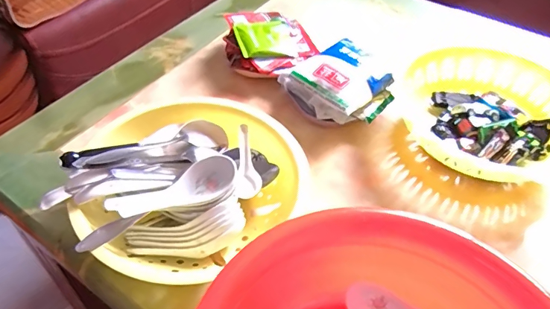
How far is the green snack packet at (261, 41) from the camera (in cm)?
66.1
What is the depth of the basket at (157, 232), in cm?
48.8
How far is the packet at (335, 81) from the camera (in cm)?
60.6
